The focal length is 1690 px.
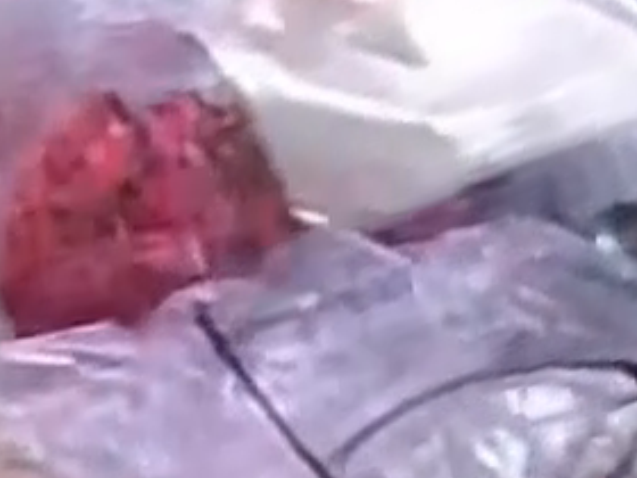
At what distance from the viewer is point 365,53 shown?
988 mm

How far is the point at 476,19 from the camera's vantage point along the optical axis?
1002 millimetres

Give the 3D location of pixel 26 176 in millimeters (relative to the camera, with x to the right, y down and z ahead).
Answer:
(-158, -34, 904)

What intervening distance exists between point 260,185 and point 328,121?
5.6 cm

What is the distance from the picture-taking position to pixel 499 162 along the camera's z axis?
2.892 feet

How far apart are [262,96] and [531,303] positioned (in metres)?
0.302

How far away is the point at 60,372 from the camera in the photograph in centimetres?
65.8

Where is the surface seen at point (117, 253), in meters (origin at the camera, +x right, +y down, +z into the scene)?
(-0.112, 0.008, 0.933)

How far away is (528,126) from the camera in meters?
0.893

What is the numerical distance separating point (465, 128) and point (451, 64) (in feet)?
0.329

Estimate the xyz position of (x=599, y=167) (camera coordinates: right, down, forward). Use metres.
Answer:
(0.146, -0.038, 0.901)

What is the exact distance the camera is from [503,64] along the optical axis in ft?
3.131

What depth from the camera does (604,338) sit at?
654 millimetres

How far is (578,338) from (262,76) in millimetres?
336

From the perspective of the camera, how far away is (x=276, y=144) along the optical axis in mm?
914

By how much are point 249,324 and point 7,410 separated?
9.9 centimetres

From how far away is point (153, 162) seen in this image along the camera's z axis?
3.012 feet

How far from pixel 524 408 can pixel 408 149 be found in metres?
0.270
